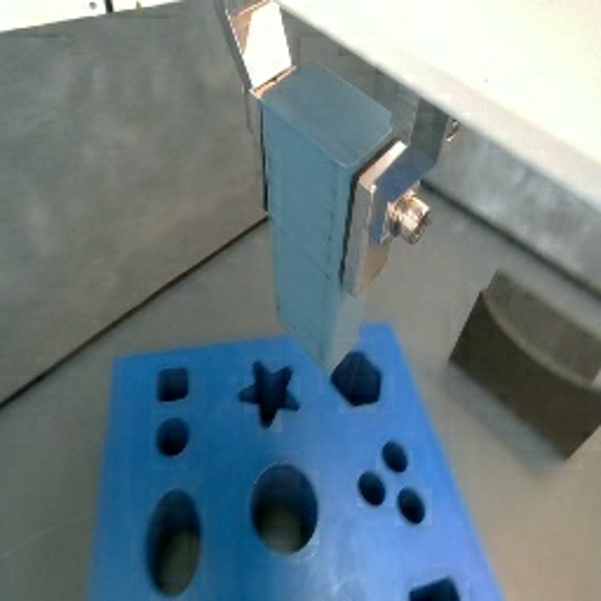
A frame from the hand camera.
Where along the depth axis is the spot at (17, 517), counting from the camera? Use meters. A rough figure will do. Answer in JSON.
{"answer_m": 0.26}

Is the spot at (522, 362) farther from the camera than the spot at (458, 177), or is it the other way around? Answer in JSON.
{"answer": "spot at (458, 177)"}

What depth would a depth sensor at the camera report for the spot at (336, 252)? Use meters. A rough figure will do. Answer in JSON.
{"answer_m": 0.13}

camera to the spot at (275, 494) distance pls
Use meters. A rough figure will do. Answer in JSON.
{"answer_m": 0.26}

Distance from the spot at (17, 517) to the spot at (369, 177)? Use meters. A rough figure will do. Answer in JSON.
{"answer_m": 0.30}

